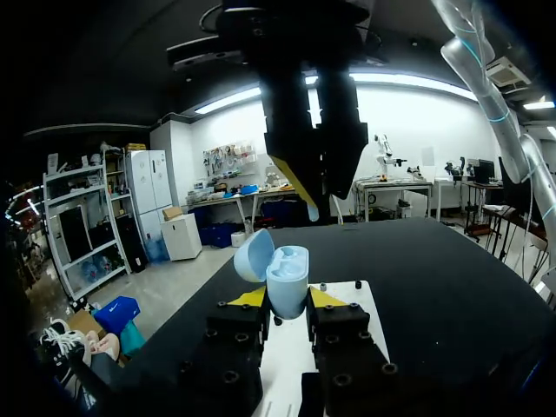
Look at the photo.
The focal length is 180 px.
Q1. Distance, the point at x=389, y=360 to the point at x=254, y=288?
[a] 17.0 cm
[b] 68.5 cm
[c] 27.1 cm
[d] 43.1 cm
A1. c

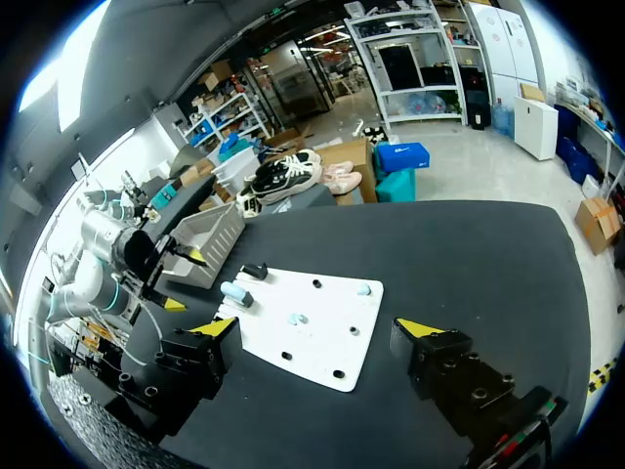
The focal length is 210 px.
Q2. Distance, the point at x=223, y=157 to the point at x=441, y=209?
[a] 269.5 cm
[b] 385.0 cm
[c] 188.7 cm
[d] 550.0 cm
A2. a

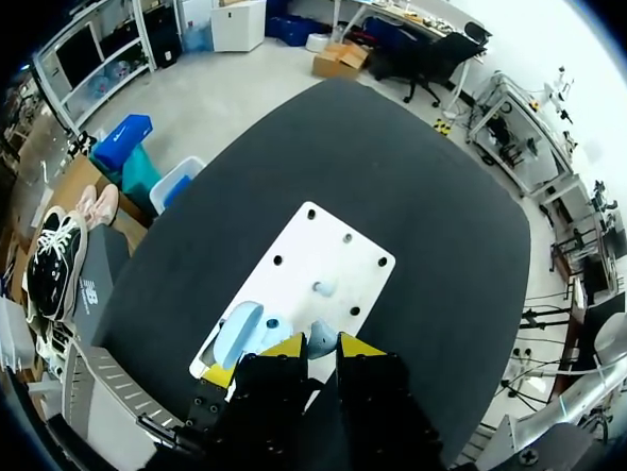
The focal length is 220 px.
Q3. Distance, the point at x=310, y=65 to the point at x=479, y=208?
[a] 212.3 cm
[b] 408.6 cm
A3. a

